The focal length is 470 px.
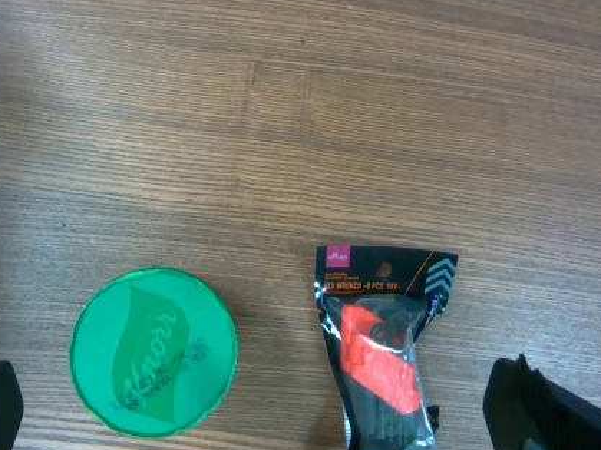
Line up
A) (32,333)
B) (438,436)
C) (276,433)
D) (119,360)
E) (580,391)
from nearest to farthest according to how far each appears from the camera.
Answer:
(119,360)
(32,333)
(276,433)
(438,436)
(580,391)

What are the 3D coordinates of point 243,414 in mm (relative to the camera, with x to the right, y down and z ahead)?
(-33, 108, 263)

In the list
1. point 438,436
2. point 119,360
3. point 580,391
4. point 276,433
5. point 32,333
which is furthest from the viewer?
point 580,391

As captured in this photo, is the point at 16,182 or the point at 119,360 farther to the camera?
the point at 16,182

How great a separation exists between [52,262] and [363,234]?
0.183 m

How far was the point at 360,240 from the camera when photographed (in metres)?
0.290

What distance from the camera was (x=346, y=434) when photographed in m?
0.265

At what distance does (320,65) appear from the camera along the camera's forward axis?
0.298 meters

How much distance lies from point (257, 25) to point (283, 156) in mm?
87

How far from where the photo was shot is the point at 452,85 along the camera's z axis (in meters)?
0.317

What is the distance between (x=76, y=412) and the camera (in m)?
0.244

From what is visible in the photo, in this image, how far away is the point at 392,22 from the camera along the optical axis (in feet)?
1.028

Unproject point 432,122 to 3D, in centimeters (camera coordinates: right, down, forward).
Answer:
(8.5, -6.7, 31.1)

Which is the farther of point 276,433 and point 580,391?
point 580,391

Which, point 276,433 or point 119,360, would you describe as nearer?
point 119,360

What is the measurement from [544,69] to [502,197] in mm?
98

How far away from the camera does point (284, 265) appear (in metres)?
0.278

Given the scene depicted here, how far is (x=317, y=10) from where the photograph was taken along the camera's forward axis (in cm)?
30.3

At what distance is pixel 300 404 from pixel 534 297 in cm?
16.4

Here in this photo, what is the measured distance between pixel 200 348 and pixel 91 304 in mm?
46

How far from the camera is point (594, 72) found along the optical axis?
0.342 meters

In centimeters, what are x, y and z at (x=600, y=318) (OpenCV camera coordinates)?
(19.3, 6.1, 32.0)

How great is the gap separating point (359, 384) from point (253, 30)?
0.221 metres
